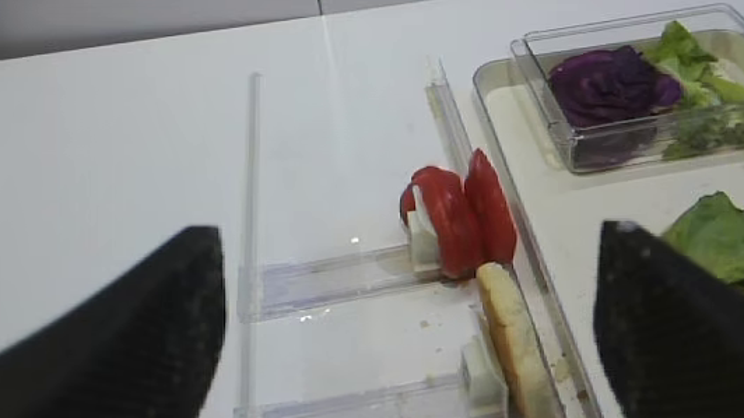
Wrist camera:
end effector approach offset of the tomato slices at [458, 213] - 280 mm
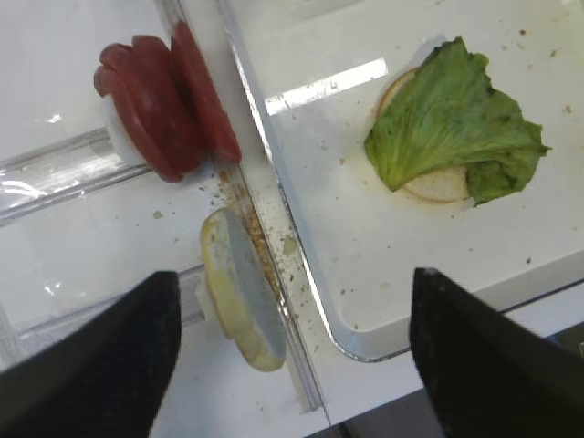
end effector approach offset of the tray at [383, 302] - 154 mm
